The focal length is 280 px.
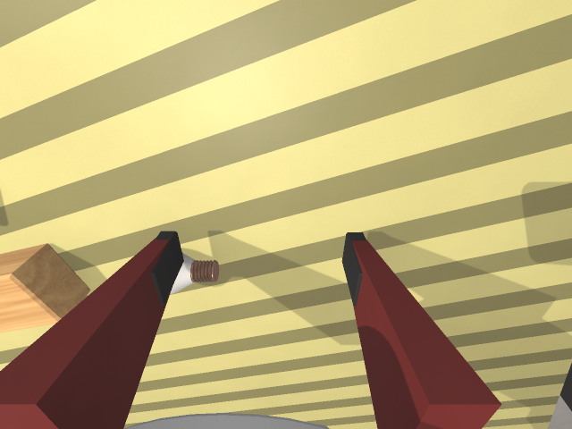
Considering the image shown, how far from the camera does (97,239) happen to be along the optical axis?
0.526 ft

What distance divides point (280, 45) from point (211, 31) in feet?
0.084

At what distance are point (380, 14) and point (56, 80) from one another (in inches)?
5.05

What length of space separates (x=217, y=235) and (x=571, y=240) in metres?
0.188

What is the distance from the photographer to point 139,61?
0.110 m

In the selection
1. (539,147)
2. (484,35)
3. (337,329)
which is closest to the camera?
(484,35)

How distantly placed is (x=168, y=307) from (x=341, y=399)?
17.6 cm

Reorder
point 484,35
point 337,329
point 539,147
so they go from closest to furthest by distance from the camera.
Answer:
point 484,35, point 539,147, point 337,329

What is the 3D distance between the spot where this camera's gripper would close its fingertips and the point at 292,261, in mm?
31

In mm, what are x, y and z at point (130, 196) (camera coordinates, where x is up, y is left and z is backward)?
(9, 79, -144)

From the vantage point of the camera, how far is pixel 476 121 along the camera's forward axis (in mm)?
118

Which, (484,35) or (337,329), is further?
(337,329)

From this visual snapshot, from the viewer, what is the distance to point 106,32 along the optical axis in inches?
4.15

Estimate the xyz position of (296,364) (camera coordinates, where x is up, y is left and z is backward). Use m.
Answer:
(-0.118, -0.008, -0.223)

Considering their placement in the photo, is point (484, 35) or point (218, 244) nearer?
point (484, 35)

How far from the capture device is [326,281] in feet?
0.563

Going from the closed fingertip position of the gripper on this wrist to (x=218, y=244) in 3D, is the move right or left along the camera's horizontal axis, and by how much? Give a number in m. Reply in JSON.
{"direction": "left", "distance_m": 0.026}

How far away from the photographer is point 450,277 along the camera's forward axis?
0.545ft

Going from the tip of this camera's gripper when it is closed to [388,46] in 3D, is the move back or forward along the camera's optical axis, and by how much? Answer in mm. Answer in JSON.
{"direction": "back", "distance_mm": 35}

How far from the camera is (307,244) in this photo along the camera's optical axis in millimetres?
157

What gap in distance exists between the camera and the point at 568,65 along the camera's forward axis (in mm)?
105

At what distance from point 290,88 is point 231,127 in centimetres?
3.0

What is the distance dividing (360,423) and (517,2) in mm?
329

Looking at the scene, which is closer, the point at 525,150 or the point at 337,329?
the point at 525,150

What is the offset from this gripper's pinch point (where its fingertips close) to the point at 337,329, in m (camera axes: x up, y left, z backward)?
(-0.064, -0.047, -0.058)

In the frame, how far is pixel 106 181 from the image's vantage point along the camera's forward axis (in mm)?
140

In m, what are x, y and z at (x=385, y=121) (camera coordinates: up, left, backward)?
(0.039, -0.042, -0.119)
